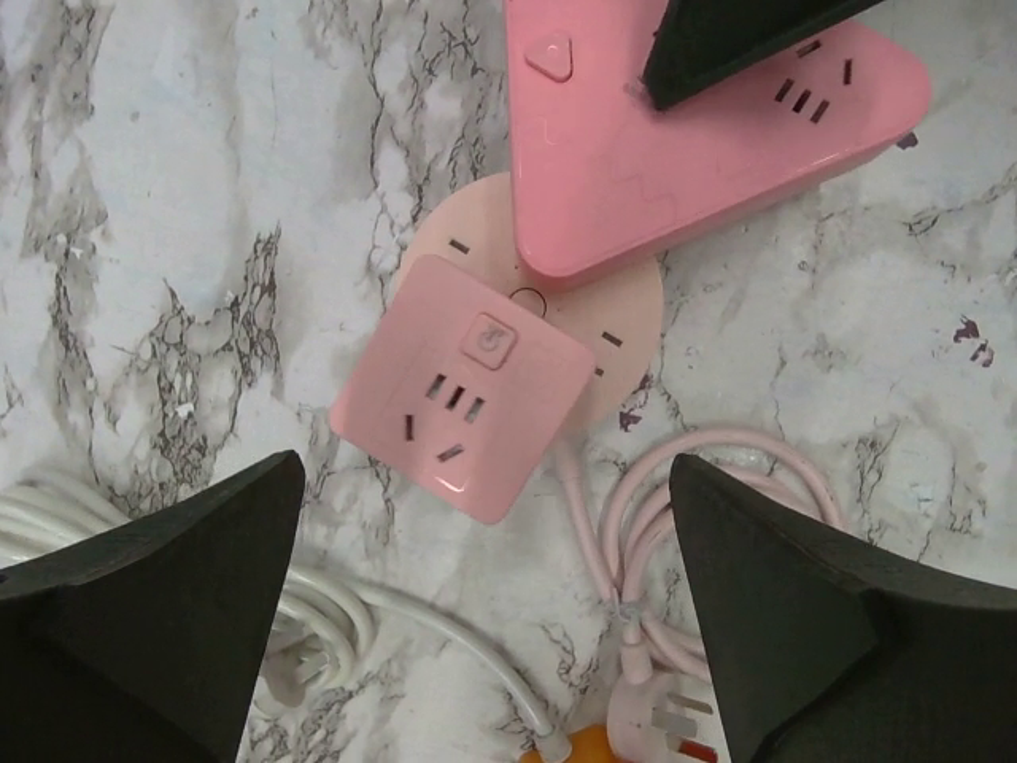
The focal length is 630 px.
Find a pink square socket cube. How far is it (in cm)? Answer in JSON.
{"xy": [464, 388], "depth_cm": 17.6}
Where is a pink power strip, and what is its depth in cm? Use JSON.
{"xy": [620, 182], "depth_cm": 19.4}
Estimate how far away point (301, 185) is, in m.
0.27
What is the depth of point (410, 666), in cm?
27.8
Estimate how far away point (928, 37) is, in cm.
23.6
